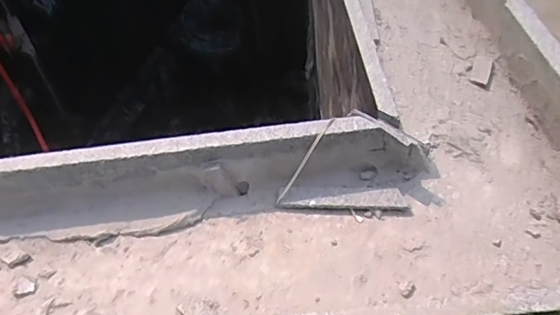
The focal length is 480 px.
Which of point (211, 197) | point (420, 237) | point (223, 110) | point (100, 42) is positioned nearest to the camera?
point (420, 237)

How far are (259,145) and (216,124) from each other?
1497 mm

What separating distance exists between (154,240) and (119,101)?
1464mm

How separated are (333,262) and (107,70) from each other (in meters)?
1.521

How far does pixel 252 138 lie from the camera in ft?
1.530

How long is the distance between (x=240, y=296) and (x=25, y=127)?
1645 millimetres

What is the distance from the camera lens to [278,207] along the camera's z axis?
19.16 inches

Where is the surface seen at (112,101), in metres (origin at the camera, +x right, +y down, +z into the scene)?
(-0.630, -0.211, 1.819)

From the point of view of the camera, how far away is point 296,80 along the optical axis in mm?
1772

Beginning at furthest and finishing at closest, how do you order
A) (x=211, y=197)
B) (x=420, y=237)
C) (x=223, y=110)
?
(x=223, y=110) → (x=211, y=197) → (x=420, y=237)

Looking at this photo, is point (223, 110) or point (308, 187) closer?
point (308, 187)

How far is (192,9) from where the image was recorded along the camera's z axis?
1.608 metres

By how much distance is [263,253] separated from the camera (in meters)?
0.456

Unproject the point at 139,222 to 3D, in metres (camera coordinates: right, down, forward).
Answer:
(-0.141, 0.066, 0.485)

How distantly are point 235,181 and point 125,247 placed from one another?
125 mm

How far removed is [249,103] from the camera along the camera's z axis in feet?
6.099

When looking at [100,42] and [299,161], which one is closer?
[299,161]

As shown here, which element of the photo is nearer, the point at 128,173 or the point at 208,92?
the point at 128,173

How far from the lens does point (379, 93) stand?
1.601ft

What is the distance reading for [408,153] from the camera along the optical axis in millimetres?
462

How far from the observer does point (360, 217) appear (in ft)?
1.554

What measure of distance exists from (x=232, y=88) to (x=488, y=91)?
1338mm

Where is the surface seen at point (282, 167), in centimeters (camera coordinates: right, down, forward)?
(0.2, 1.0, 48.8)
